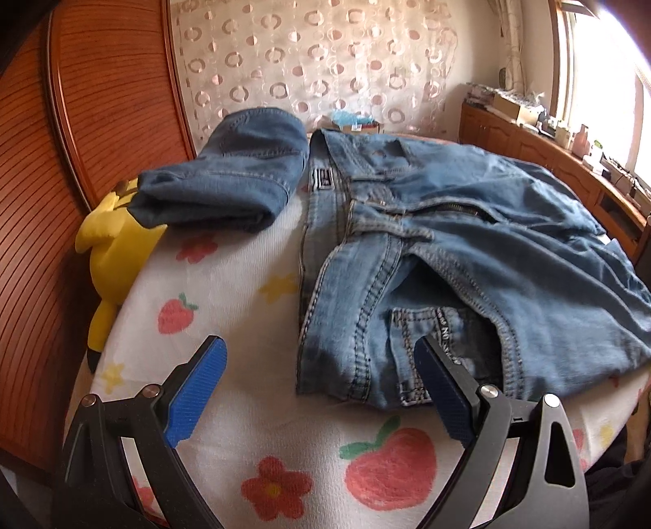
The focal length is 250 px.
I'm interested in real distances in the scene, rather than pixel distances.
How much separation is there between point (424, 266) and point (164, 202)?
8.58 inches

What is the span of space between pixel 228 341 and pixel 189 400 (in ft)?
0.259

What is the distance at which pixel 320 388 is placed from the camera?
118 mm

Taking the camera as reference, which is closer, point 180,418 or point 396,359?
point 180,418

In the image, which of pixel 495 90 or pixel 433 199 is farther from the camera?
pixel 495 90

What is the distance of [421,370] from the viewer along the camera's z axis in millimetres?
98

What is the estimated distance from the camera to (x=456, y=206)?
0.211 metres

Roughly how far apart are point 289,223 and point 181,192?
10.5cm

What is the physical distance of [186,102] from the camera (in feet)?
4.998

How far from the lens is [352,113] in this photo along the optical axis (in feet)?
5.774

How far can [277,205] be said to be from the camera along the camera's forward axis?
21.1 centimetres

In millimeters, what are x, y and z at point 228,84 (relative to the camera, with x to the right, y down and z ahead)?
(-723, -1491, 1493)

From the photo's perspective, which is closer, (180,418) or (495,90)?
(180,418)

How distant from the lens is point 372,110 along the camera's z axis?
1742mm

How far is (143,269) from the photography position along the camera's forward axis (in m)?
0.204

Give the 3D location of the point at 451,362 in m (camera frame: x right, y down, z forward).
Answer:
(0.051, 0.035, 0.083)

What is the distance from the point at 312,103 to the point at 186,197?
1.986m
